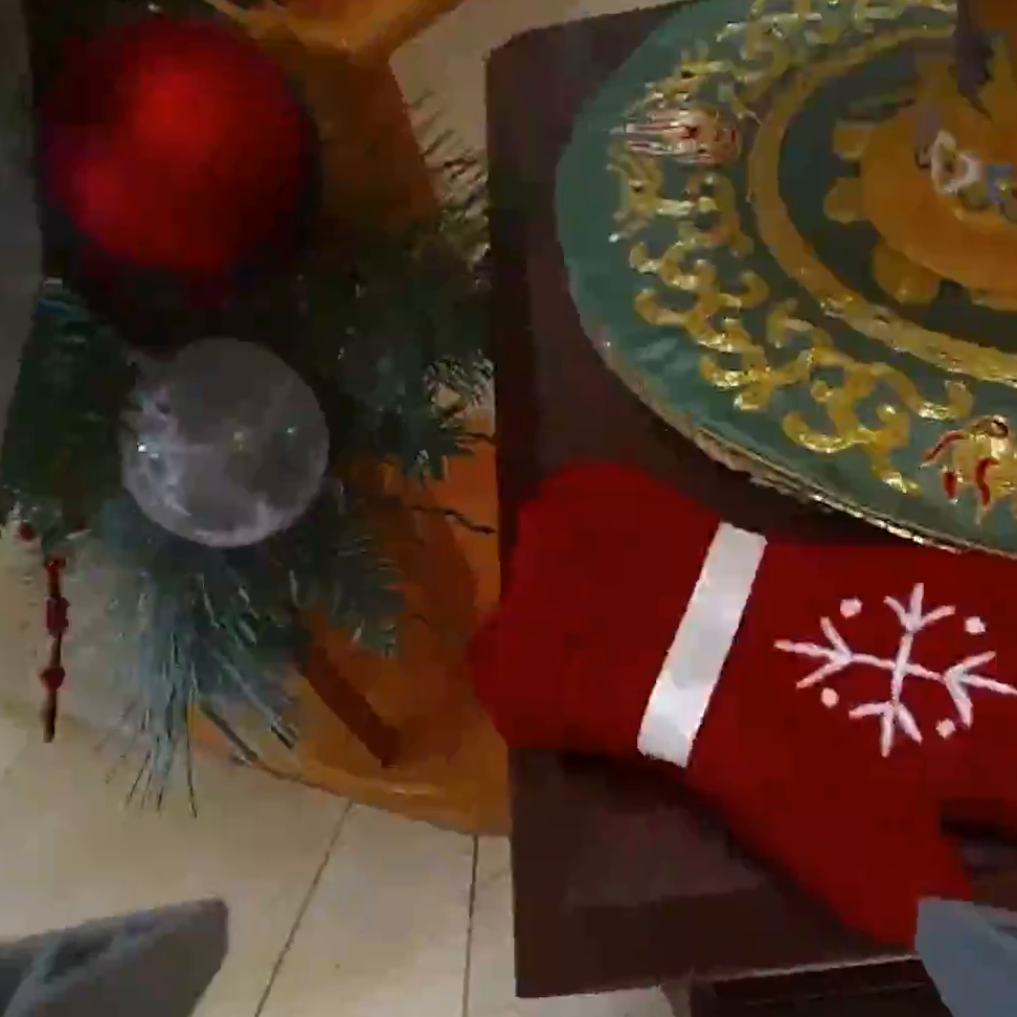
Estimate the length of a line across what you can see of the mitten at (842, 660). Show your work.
Actual size: about 6.4 cm
Edges: (775, 865), (882, 542)
Apparent size = sqrt((882 - 775)^2 + (865 - 542)^2) = 340 px
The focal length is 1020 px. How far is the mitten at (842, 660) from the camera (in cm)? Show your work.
Depth = focal length * actual size / apparent size = 1020 * 6.4 / 340 = 19.2 cm
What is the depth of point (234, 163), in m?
0.25
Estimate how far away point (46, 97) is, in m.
0.25
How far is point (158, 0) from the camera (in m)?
0.26
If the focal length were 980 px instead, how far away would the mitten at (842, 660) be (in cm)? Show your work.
Depth = focal length * actual size / apparent size = 980 * 6.4 / 340 = 18.4 cm
